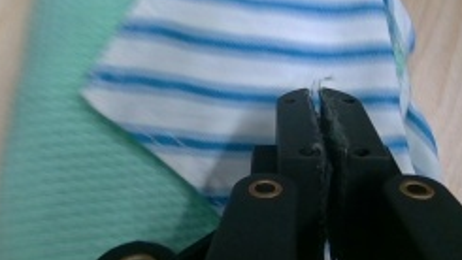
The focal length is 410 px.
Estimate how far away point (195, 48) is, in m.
0.134
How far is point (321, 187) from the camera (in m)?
0.078
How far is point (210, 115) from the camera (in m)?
0.116
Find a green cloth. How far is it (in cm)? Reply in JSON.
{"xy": [89, 195], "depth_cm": 12.0}
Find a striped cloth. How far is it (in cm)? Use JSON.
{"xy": [266, 17], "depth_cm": 13.2}
